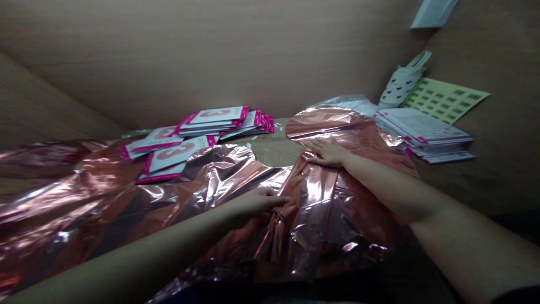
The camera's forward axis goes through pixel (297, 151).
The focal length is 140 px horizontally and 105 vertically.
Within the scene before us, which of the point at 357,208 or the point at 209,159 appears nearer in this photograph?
the point at 357,208

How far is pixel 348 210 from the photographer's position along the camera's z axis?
11.24 inches

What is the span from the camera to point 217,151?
1.303ft

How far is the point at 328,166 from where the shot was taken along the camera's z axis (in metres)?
0.38

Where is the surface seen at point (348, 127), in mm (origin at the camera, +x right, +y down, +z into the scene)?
(187, -119, 500)

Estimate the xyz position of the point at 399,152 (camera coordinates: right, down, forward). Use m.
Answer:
(0.310, 0.003, 0.414)

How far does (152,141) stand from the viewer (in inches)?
17.73

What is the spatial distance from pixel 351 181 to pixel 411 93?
0.52 m

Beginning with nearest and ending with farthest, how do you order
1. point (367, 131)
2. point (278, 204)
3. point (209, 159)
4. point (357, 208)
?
point (278, 204) < point (357, 208) < point (209, 159) < point (367, 131)

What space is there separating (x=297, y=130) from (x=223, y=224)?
16.42 inches

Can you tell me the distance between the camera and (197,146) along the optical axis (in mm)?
417

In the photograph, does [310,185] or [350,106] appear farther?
[350,106]

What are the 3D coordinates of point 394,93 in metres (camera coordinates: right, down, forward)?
(0.358, -0.292, 0.504)

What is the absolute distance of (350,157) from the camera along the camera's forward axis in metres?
0.34

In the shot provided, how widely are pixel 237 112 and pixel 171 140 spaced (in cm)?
24.8

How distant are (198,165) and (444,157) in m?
0.69

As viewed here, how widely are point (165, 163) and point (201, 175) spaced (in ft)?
0.41

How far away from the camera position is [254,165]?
0.39 m

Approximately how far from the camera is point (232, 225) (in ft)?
0.62

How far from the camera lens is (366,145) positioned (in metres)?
0.45

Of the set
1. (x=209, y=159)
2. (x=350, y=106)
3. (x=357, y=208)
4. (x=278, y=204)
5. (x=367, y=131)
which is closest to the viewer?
(x=278, y=204)

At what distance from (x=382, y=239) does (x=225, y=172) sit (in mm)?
398
